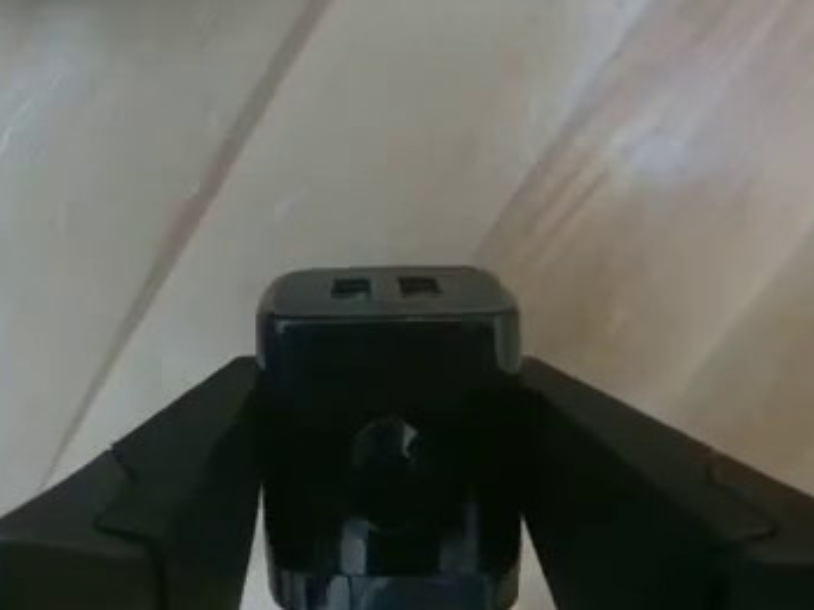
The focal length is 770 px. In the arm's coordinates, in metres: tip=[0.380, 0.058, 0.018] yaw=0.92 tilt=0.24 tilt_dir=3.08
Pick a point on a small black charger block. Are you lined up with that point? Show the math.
Small black charger block: at (388, 442)
Spot straight below the gripper: (389, 383)
Error right in the picture ≈ 0.001 m
Error up in the picture ≈ -0.002 m
Picture right, in the arm's axes = (cos(yaw), sin(yaw)) = (cos(0.92), sin(0.92)) = (0.606, 0.796)
Picture up, in the arm's axes = (-sin(yaw), cos(yaw)) = (-0.796, 0.606)
Move = error right × picture right + error up × picture up = 0.001 × (0.606, 0.796) + (-0.002) × (-0.796, 0.606) = (0.002, 0.000) m
Goal = tip + move = (0.380, 0.058) + (0.002, 0.000) = (0.382, 0.058) m
Length of the move = √(0.002² + 0.000²) = 0.002 m
Lined up (within 0.02 m)? 0.002 < 0.02, so yes
